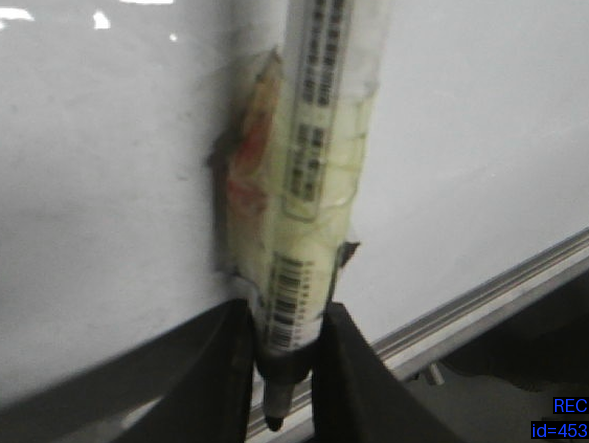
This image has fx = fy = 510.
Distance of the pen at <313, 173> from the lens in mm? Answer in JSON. {"answer_mm": 82}
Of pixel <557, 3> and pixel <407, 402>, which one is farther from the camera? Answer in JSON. {"answer": "pixel <557, 3>"}
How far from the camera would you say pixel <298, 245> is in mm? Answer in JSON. {"answer_mm": 90}
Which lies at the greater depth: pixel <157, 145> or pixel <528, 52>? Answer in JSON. {"answer": "pixel <528, 52>"}
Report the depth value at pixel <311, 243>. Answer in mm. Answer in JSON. {"answer_mm": 89}
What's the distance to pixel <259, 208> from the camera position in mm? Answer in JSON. {"answer_mm": 96}
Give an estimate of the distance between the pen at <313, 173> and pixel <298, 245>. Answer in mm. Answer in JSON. {"answer_mm": 14}
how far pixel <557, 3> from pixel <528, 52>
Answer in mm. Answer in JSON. {"answer_mm": 14}
